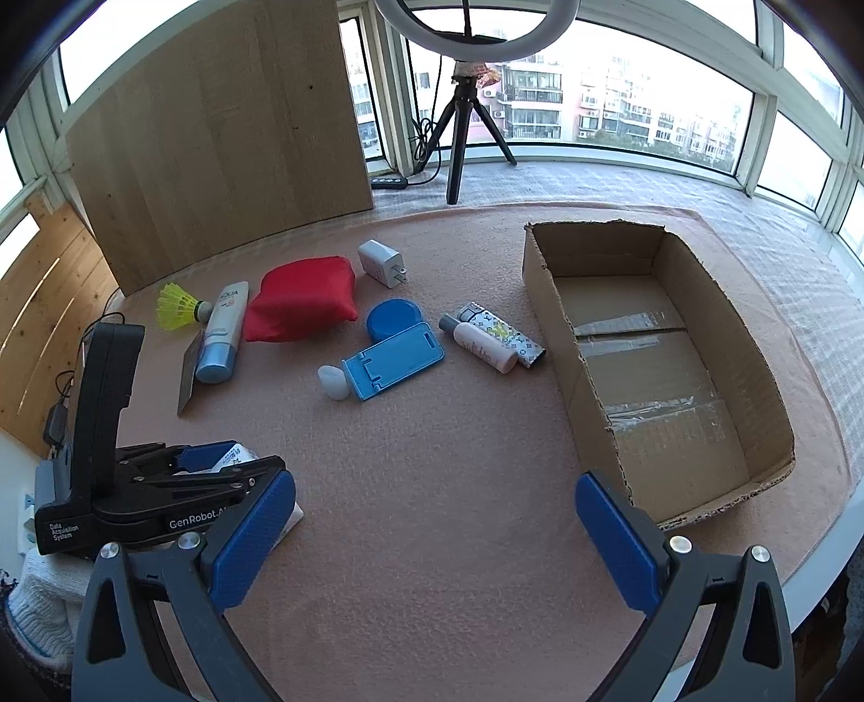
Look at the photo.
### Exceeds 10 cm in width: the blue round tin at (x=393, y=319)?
no

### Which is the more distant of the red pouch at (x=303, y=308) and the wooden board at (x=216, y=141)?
wooden board

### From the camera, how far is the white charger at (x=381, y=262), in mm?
303

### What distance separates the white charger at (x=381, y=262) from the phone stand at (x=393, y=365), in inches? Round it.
4

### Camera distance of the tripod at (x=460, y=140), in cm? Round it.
37

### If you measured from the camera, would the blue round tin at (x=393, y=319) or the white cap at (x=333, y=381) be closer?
white cap

